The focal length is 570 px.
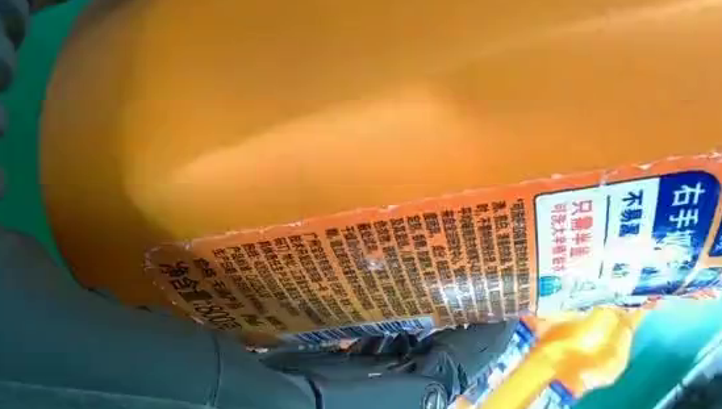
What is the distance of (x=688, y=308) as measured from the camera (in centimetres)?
58.7

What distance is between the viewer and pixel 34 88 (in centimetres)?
18.9

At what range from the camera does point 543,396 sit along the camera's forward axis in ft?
1.183

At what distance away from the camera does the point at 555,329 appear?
1.162 ft
